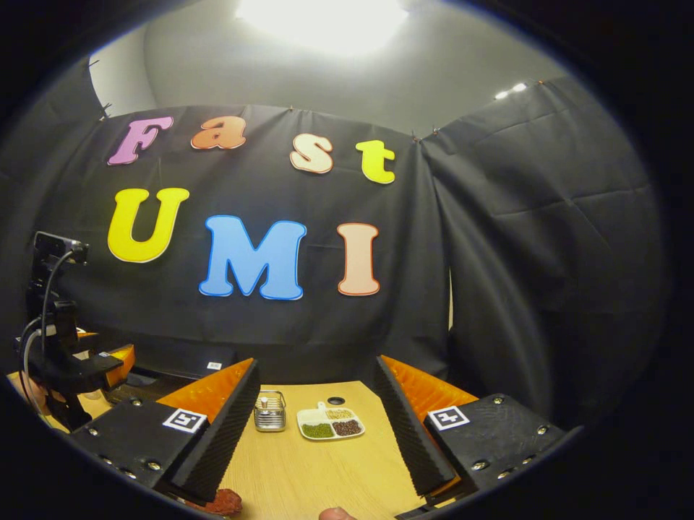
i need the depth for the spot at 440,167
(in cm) 98.1 centimeters.
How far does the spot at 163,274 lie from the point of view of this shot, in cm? 57.7 centimeters.
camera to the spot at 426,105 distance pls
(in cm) 121.9 centimeters.
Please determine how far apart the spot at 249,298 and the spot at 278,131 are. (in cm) 78.6 centimeters.
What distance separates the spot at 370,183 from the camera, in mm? 926 millimeters.
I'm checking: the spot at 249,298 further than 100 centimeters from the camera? No.
